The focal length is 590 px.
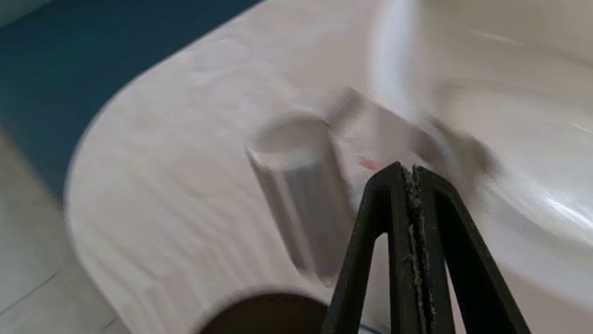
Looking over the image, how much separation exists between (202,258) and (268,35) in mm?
234

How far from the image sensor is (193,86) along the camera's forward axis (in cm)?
54.2

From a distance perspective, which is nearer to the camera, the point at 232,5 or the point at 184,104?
the point at 184,104

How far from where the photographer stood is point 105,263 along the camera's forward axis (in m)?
0.449

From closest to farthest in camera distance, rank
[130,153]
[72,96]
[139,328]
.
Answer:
[139,328] → [130,153] → [72,96]

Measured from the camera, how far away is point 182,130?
0.515 metres

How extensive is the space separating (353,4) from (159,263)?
31.2 cm

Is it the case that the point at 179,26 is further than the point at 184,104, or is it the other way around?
the point at 179,26

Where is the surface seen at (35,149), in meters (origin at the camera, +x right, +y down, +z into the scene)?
(-0.376, -0.023, 0.888)

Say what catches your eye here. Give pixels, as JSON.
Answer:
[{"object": "tap", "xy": [301, 190]}]

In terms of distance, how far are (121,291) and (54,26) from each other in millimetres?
759

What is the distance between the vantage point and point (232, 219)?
457 millimetres

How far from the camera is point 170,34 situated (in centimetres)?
100.8

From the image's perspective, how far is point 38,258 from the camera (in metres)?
1.302

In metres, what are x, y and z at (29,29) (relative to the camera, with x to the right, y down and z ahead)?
(-0.450, -0.231, 1.057)

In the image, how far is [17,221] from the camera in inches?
53.75

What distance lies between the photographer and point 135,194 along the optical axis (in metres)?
0.482

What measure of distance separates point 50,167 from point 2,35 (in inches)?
13.01
